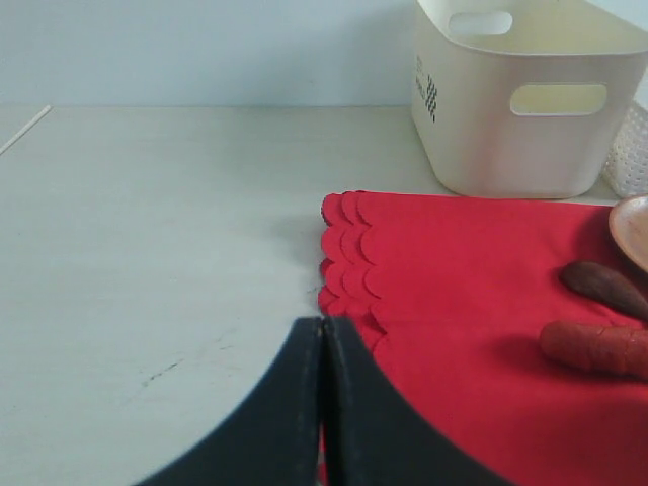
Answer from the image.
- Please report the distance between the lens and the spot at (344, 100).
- 66.4 cm
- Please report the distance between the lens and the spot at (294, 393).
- 8.2 cm
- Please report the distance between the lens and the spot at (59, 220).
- 45.8 cm
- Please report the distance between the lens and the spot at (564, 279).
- 38.0 cm
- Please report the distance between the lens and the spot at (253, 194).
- 49.2 cm
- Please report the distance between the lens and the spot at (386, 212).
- 42.4 cm
